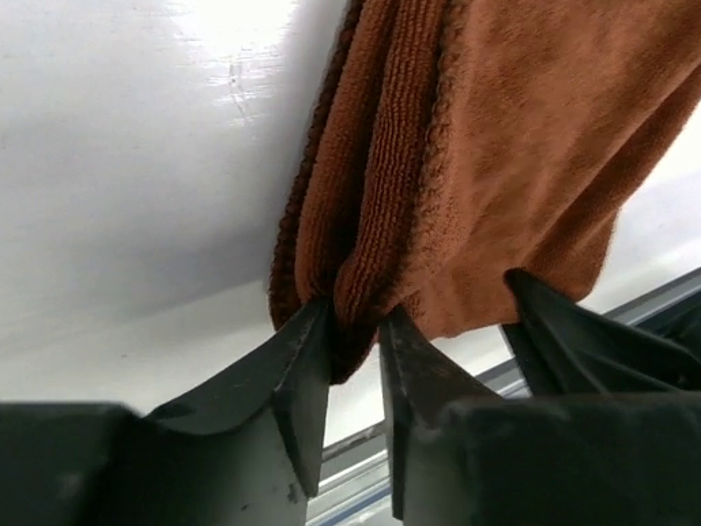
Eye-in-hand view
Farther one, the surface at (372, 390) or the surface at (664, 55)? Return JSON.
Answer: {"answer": "surface at (372, 390)"}
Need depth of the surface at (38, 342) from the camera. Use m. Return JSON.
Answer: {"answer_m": 0.125}
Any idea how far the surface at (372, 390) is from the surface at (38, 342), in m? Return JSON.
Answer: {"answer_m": 0.145}
